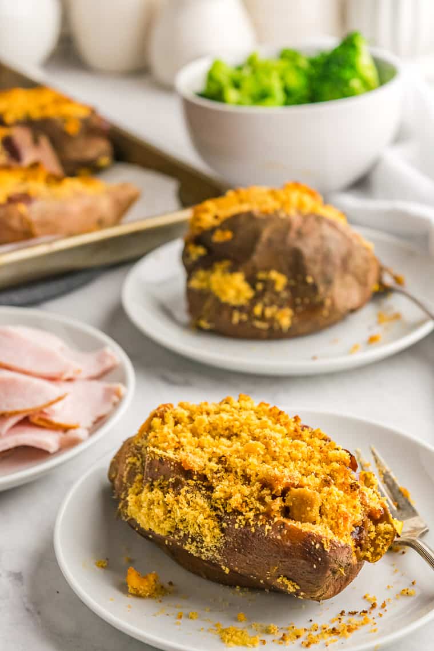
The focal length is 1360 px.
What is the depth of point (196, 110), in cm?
93.0
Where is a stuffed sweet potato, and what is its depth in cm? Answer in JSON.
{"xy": [251, 498], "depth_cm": 56.2}
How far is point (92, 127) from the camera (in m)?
1.068
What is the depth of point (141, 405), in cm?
73.2
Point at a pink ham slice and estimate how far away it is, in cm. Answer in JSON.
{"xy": [79, 405], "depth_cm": 68.4}
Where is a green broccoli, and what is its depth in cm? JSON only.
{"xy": [295, 76], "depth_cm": 94.3}
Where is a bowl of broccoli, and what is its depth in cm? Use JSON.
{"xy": [293, 112], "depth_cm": 89.5}
